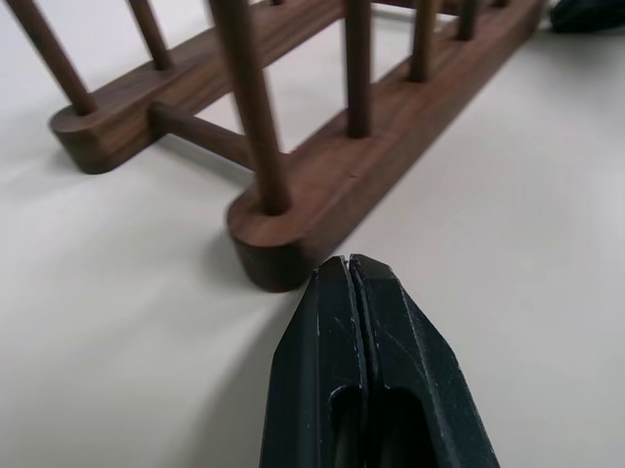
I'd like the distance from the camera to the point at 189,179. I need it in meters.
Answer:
around 0.138 meters
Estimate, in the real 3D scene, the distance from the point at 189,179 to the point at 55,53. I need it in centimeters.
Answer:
around 6.0 centimeters
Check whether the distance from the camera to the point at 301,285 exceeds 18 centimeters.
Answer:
no
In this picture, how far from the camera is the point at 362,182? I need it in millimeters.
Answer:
around 106 millimeters
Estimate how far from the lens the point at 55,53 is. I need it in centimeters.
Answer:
around 12.6 centimeters
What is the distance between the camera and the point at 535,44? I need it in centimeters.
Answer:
around 18.1 centimeters
